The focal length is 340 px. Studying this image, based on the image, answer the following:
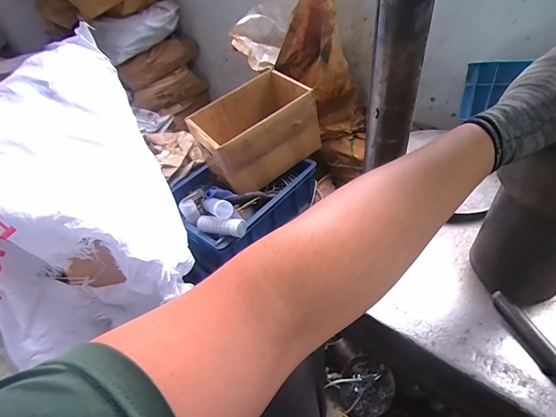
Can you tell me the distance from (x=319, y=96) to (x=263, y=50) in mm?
238

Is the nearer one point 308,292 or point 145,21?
point 308,292

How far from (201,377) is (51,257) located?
60.8cm

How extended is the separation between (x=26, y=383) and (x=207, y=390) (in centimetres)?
9.0

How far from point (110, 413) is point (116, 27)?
1.480 meters

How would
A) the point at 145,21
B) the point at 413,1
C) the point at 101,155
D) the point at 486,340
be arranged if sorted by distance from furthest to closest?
1. the point at 145,21
2. the point at 101,155
3. the point at 486,340
4. the point at 413,1

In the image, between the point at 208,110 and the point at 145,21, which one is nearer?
the point at 208,110

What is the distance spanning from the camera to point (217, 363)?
192 mm

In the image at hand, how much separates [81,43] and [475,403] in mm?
1394

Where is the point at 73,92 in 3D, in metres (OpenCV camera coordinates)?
(-0.517, -0.295, 0.897)

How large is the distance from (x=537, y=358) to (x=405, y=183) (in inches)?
14.18

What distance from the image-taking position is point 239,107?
1.043 meters

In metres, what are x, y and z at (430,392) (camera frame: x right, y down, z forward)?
(0.347, 0.417, 0.742)

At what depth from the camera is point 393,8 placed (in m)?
0.372

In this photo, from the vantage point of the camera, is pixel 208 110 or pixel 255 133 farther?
pixel 208 110

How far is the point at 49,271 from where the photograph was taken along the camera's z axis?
703mm

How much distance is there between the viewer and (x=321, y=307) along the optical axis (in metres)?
0.221

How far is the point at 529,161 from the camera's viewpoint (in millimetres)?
346

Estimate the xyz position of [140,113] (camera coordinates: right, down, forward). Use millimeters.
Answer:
(-604, -419, 1536)

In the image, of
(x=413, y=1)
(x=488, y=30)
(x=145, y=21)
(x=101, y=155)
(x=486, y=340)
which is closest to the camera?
(x=413, y=1)

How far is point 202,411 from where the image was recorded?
183 millimetres

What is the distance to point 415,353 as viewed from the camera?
781 mm

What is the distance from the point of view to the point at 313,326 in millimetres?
225
